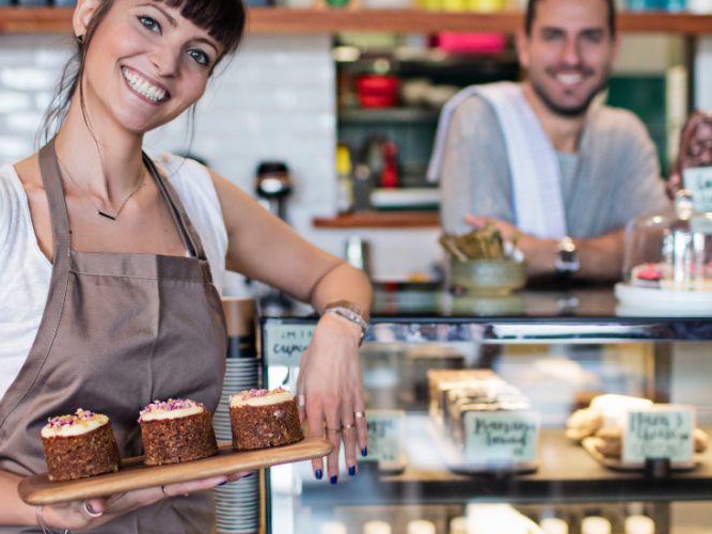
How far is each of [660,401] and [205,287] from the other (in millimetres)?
1069

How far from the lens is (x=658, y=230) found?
7.17 feet

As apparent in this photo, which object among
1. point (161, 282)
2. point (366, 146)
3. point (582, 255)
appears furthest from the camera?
point (366, 146)

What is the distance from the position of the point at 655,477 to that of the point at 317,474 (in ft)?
2.76

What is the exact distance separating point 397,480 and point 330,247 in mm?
2949

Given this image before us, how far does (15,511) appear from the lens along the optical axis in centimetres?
129

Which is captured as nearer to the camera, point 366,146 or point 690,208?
point 690,208

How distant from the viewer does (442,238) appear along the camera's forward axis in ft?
7.58

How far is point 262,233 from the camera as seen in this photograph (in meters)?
1.82

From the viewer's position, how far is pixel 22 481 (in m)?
1.29

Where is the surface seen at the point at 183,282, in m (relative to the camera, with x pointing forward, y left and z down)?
(1.51, 0.26, 0.02)

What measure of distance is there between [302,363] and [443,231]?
4.06 ft

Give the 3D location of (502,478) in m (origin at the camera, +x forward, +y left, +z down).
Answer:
(2.05, -0.29, 0.43)

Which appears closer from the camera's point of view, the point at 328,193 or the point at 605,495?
the point at 605,495

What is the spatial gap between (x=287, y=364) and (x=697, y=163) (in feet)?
3.94

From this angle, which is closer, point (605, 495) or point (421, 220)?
point (605, 495)

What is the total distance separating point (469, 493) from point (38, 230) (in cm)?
101

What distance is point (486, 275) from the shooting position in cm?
218

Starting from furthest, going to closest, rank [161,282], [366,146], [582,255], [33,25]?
[366,146] > [33,25] > [582,255] > [161,282]

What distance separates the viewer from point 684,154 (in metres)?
2.49

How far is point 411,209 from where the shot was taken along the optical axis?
18.9ft

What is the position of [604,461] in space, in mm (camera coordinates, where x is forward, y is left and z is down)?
(2075, -506, 396)

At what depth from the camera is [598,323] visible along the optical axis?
1810 millimetres
